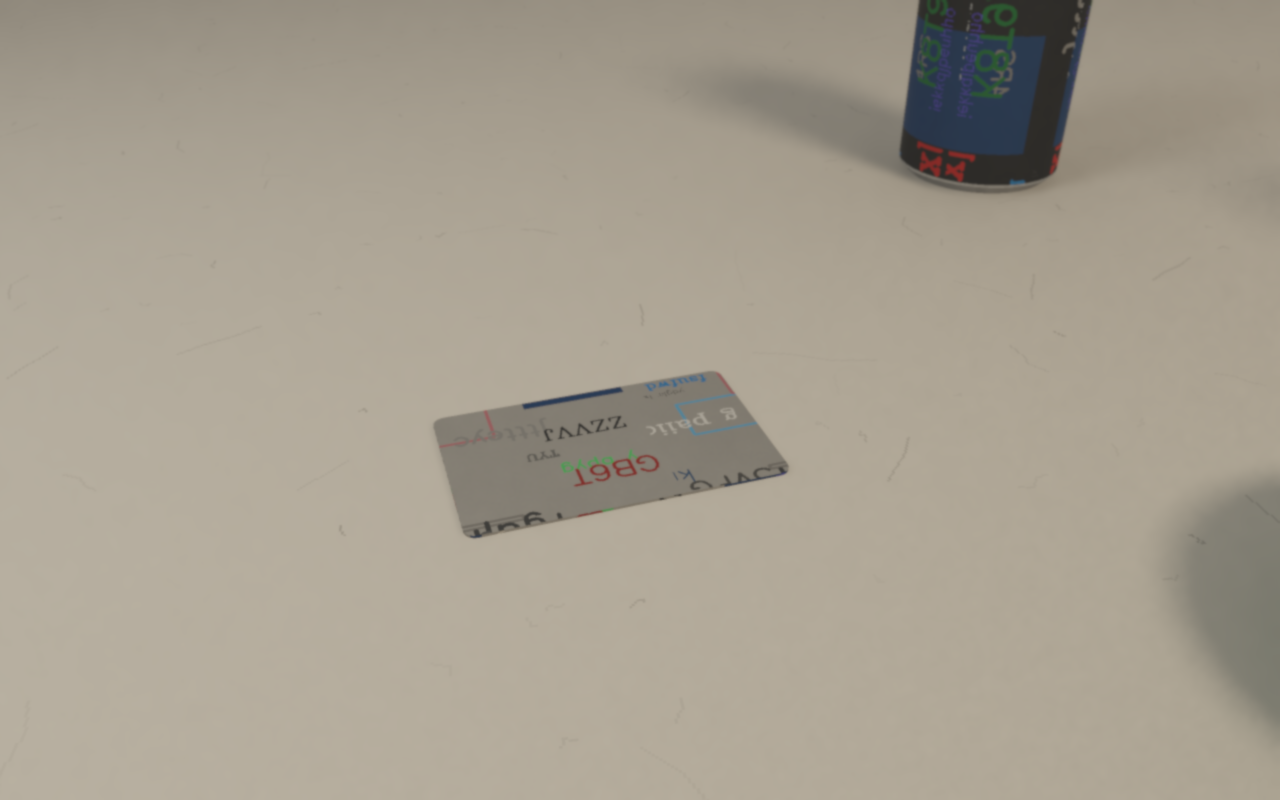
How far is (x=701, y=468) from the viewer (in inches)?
10.93

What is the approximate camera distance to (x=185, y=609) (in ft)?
0.775

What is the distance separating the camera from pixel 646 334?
34.0 cm

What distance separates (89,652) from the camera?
0.225 metres

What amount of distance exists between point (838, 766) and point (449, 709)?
77 millimetres

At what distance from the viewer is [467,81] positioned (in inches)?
22.84

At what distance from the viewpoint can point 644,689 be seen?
216 mm

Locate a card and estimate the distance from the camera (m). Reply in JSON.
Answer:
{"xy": [600, 452], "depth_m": 0.284}

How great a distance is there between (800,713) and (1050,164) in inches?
12.17

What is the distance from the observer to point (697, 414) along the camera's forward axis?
299mm

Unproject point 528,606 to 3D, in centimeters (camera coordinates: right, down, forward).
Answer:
(-2.5, 4.6, 23.6)

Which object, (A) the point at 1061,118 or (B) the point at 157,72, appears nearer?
(A) the point at 1061,118

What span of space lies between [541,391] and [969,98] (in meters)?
0.223

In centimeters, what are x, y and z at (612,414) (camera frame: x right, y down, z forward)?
(-0.8, 0.4, 30.0)

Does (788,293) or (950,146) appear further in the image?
(950,146)

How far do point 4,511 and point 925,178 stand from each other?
35.4cm

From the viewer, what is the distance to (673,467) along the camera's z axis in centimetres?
27.8

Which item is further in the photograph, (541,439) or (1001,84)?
(1001,84)
